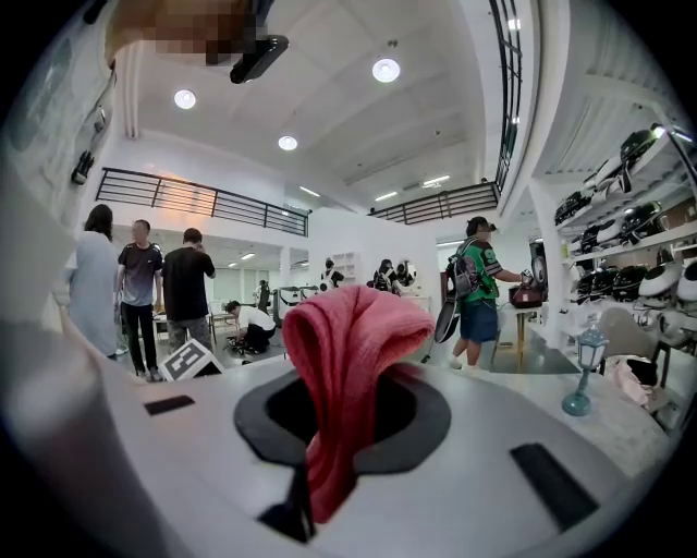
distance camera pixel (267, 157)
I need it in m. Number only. 4.01
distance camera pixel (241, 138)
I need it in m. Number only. 3.24
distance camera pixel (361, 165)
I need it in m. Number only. 5.21
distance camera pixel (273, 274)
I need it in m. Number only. 5.22
